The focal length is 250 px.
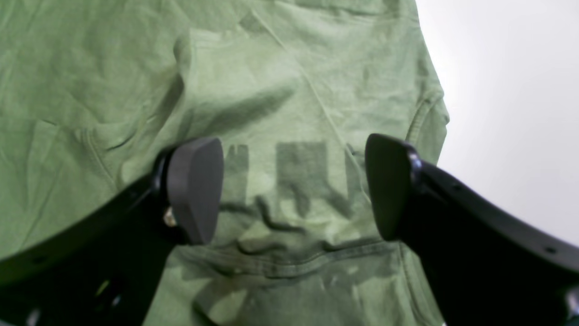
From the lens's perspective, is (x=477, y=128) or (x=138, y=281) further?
(x=477, y=128)

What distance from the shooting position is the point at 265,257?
17.6 cm

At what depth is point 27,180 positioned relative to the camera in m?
0.164

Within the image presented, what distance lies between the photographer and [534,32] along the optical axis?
0.751 ft

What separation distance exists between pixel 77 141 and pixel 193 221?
145 mm

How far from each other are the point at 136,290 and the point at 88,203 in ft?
0.440

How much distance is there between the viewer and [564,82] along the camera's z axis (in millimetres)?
226

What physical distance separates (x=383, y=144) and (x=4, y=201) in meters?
0.231

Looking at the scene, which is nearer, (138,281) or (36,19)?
(138,281)

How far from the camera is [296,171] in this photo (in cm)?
18.5

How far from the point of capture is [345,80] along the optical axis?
0.201 m

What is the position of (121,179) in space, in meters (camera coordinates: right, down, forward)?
(-0.112, 0.011, 0.168)

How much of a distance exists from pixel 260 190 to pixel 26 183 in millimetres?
153

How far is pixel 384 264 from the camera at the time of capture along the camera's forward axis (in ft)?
0.619

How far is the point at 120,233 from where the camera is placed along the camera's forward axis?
61mm

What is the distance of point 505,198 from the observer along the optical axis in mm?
206

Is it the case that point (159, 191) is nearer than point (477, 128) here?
Yes

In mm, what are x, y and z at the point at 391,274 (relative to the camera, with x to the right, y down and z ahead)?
(76, 83, 188)

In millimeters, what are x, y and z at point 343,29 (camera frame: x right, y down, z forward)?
(44, -110, 207)

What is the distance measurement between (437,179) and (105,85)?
20.9cm

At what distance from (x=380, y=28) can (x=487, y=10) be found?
10.8 centimetres
